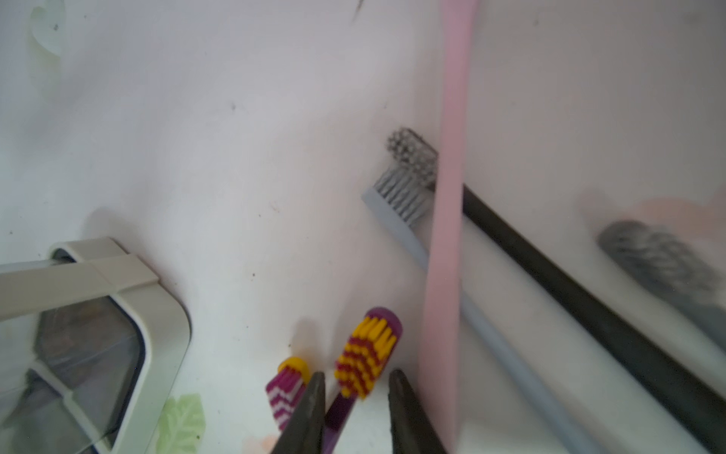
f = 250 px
need distance the purple toothbrush near 368,350 to the surface at 329,154

6.9 cm

Estimate how far from the lens the purple toothbrush near 368,350 is.

8.3 cm

Estimate the camera's range to the surface at 329,154.

10.0 cm

